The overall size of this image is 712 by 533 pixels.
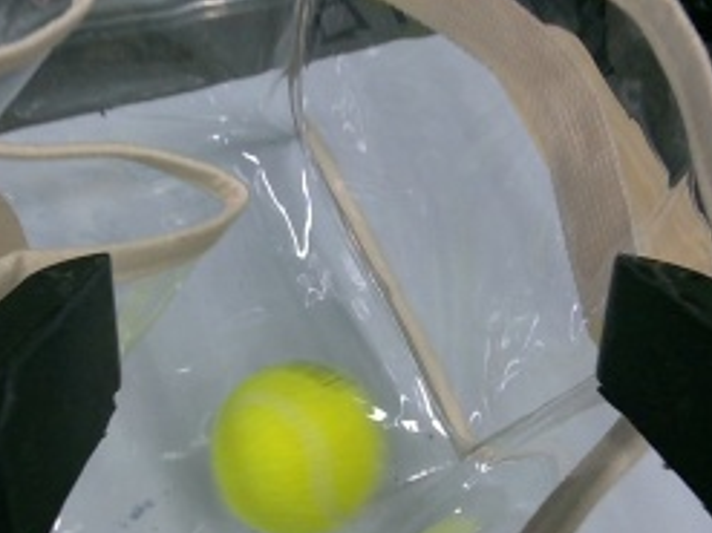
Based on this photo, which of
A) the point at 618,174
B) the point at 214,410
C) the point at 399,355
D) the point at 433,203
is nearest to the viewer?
the point at 618,174

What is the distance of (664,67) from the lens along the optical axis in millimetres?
172

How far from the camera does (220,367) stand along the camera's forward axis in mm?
307

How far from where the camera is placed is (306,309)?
327mm

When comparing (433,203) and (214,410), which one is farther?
(433,203)

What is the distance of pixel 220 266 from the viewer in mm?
327

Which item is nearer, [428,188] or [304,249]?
[304,249]

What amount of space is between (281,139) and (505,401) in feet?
0.624

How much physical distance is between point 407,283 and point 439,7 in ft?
0.525

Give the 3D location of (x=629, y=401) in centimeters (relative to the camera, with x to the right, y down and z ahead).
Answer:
(3.8, 1.9, 9.1)

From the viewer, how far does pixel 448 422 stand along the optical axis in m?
0.318

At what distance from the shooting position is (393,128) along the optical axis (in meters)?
0.382

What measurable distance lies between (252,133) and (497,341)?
0.179m

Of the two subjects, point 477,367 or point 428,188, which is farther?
point 428,188

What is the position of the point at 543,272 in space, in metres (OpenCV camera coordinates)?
(0.106, 0.003, 0.366)

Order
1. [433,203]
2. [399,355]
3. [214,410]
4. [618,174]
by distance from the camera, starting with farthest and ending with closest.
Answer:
[433,203]
[399,355]
[214,410]
[618,174]

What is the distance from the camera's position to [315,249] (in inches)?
13.45

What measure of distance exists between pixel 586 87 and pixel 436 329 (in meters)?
0.162

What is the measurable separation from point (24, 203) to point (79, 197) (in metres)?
0.028

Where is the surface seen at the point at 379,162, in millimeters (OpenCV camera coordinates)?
(13, -61, 370)

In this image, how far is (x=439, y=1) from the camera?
0.216 meters

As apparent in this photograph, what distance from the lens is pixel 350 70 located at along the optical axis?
0.392m

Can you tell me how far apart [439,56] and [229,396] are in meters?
0.256
